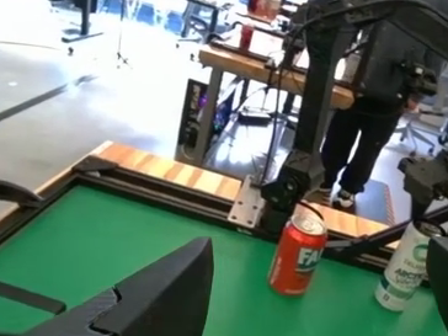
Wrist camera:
Pixel x=254, y=10 appears at a camera distance of 86.4 inches.
From the viewpoint, pixel x=181, y=41 is farther than pixel x=100, y=319 by approximately 173.4 inches.
The camera sees pixel x=228, y=190 at a depth of 32.9 inches.
Pixel x=133, y=26 is at a depth of 185.8 inches.
